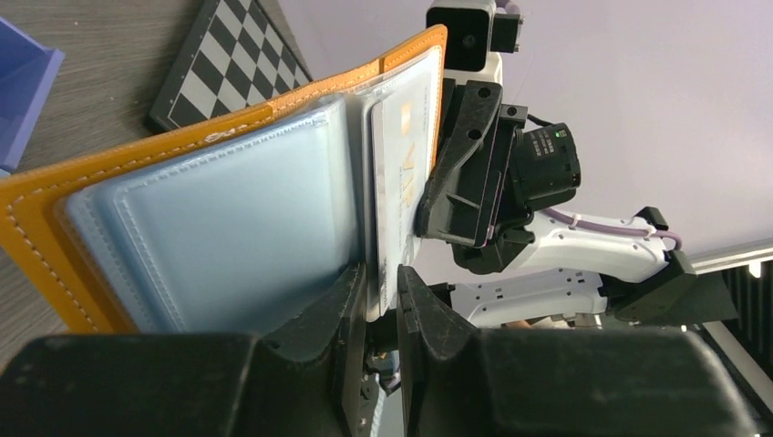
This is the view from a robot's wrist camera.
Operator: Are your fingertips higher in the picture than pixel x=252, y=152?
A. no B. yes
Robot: A. no
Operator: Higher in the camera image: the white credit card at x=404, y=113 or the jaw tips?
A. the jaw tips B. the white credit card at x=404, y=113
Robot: B. the white credit card at x=404, y=113
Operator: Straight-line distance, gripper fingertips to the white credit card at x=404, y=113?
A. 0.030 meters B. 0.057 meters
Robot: B. 0.057 meters
